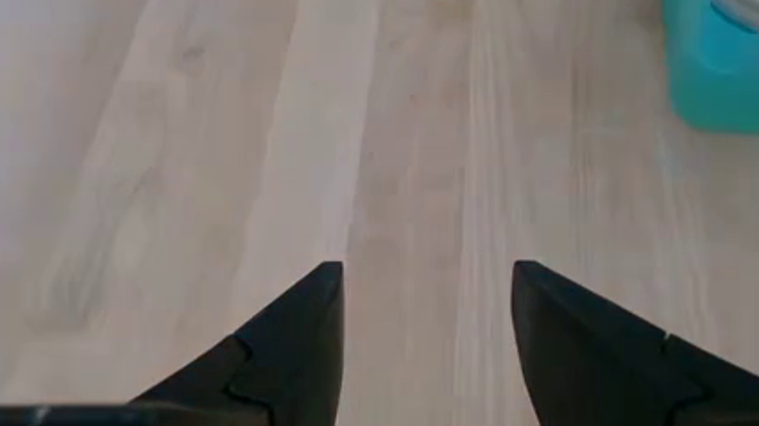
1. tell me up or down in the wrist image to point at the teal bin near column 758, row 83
Up
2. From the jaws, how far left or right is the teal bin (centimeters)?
Right: 13.0 centimeters
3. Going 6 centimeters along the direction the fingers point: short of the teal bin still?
Yes
